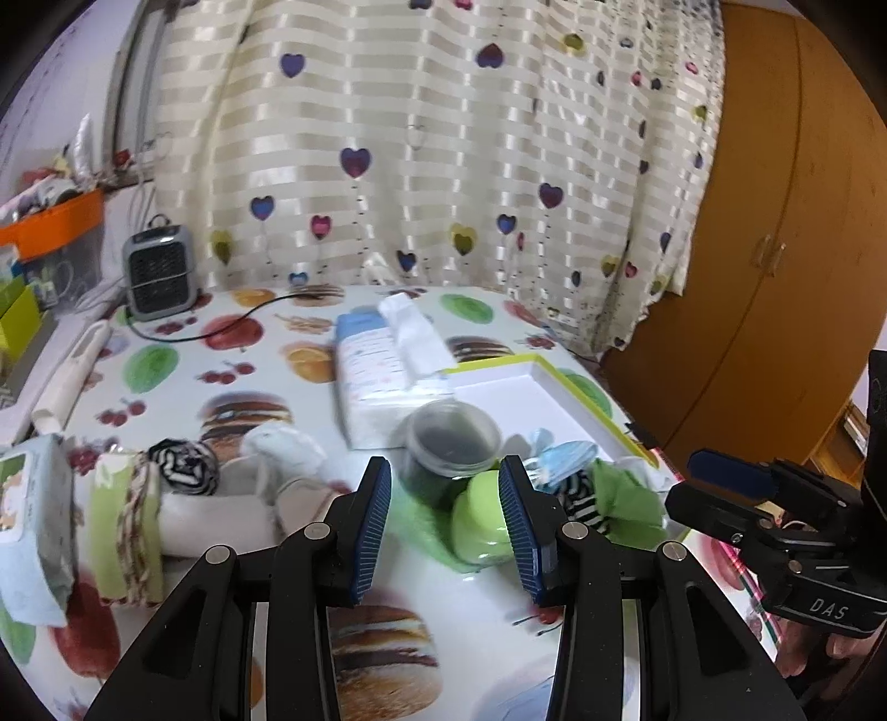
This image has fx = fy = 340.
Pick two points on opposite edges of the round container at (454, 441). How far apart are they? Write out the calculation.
True size: about 8.7 cm
Opposite edges: (405, 488), (480, 410)
Size in pixels = sqrt((480 - 405)^2 + (488 - 410)^2) = 108 px
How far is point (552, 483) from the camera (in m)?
0.231
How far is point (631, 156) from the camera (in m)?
0.663
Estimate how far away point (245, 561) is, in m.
0.067
